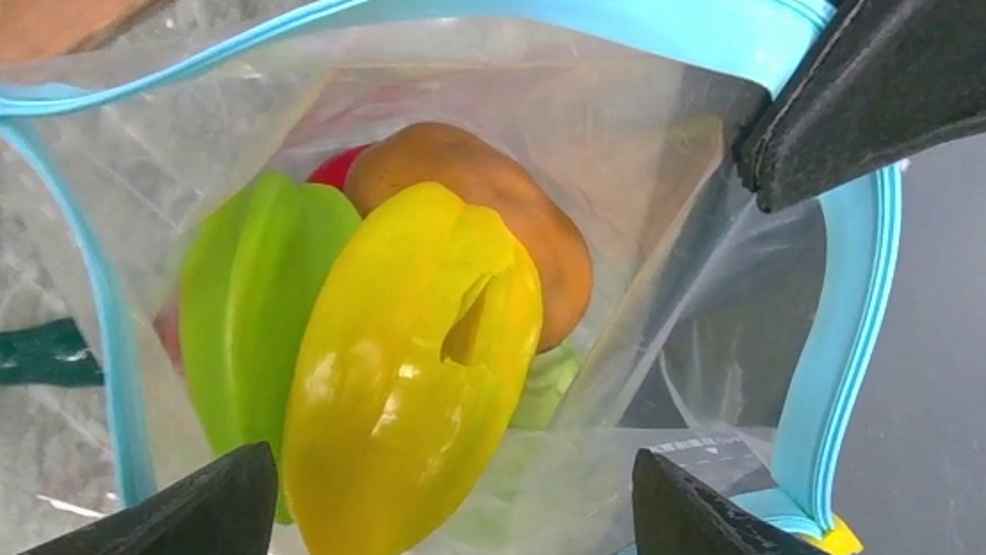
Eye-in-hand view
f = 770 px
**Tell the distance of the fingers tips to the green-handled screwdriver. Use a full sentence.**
The separation between the fingertips and the green-handled screwdriver measures 20.8 centimeters.

